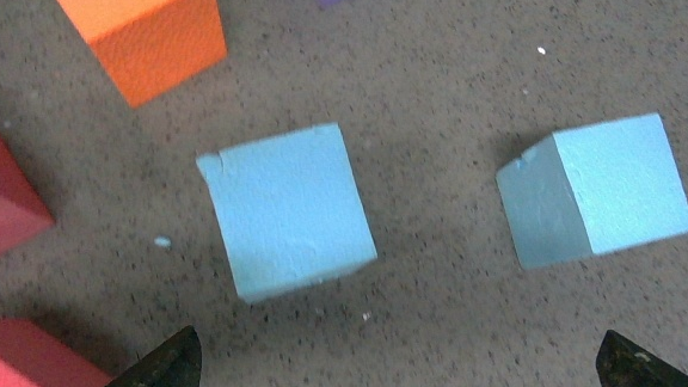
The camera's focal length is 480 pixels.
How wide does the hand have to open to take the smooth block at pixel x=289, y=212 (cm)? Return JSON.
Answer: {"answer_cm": 5.5}
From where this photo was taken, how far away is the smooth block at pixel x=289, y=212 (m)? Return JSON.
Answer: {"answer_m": 0.187}
